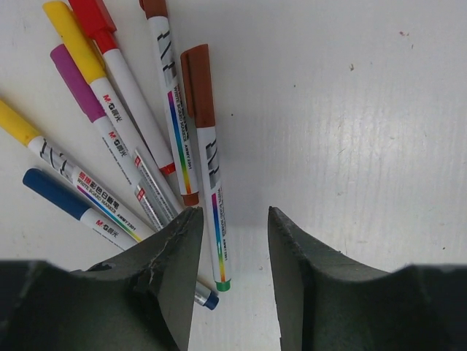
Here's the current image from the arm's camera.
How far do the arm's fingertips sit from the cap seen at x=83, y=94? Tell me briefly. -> About 103 mm straight-line.
